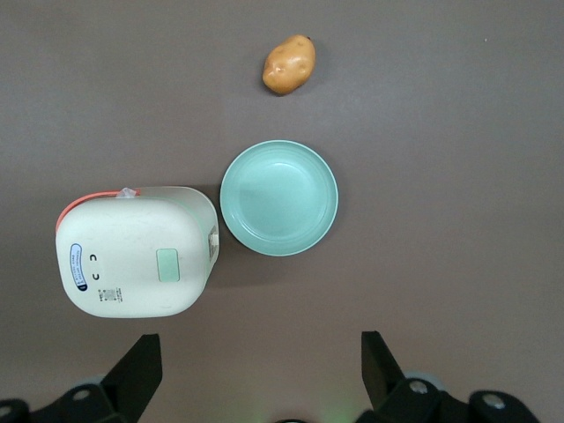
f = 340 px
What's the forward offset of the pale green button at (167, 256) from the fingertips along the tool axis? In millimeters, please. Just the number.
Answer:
268
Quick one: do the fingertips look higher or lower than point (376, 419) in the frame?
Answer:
higher
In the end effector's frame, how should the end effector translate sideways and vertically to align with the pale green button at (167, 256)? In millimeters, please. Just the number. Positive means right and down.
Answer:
(-140, 36)
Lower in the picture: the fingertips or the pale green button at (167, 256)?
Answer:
the fingertips
